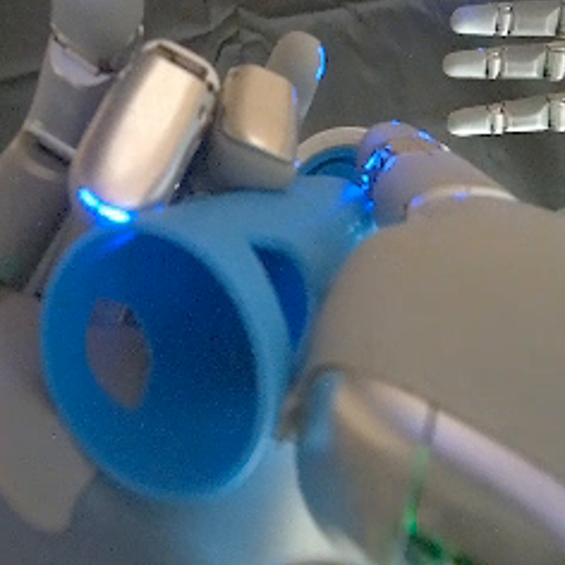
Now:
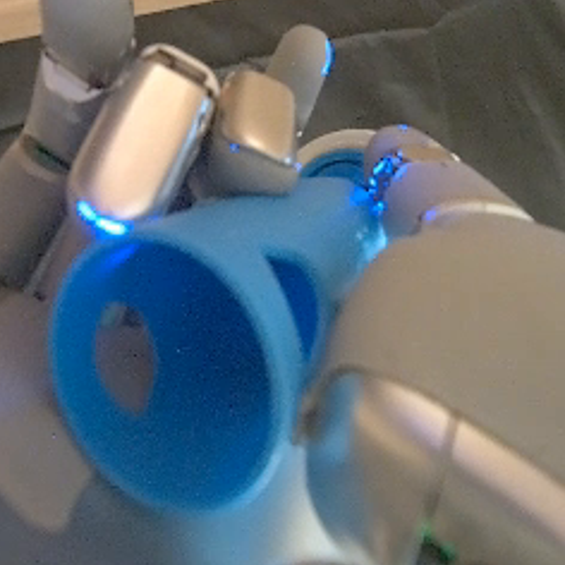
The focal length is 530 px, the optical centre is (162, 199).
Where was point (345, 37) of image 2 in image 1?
out of view
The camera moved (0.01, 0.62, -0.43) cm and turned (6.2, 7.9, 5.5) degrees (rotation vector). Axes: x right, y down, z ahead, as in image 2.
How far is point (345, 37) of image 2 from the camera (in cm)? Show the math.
Match in image 1: out of view, so can't triangulate
Depth by eye ≈ 71.0 cm
